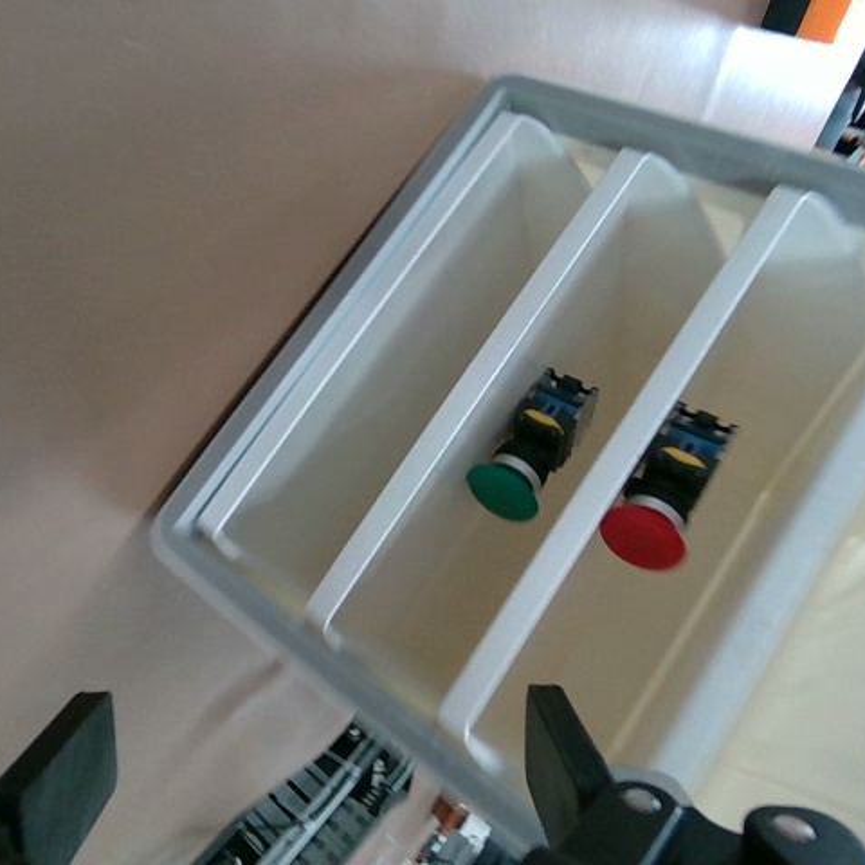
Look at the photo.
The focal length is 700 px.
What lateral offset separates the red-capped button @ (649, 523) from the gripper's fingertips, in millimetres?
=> 129 millimetres right
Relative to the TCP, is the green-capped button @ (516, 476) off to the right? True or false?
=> true
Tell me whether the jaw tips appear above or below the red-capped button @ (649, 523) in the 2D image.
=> below
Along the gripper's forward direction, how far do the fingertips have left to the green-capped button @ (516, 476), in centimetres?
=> ~17.4 centimetres
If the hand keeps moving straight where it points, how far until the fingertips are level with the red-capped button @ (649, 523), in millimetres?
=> ~131 millimetres
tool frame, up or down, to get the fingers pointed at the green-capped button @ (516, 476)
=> up
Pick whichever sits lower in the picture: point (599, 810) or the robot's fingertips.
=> point (599, 810)
